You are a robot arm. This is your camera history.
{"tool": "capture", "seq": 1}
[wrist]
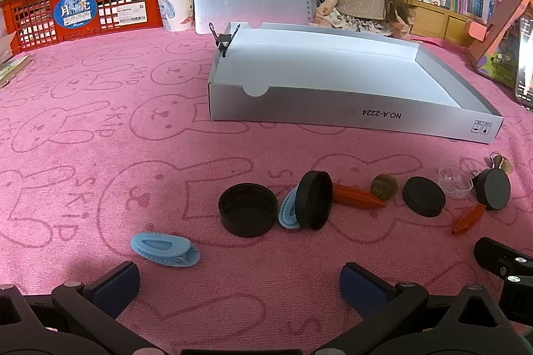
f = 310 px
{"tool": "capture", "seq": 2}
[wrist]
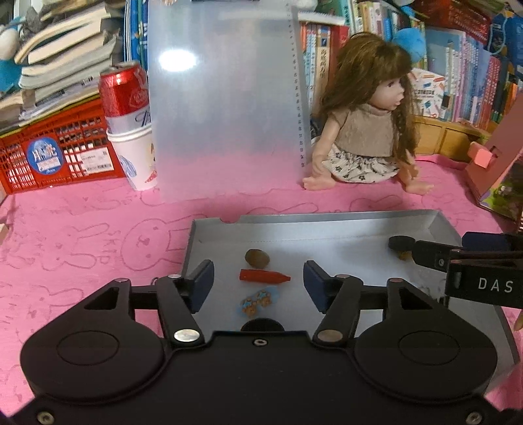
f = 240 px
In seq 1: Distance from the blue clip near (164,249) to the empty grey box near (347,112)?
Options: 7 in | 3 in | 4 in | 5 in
7 in
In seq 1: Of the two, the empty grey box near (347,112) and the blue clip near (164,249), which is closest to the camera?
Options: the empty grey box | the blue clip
the blue clip
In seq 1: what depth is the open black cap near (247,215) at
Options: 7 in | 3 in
7 in
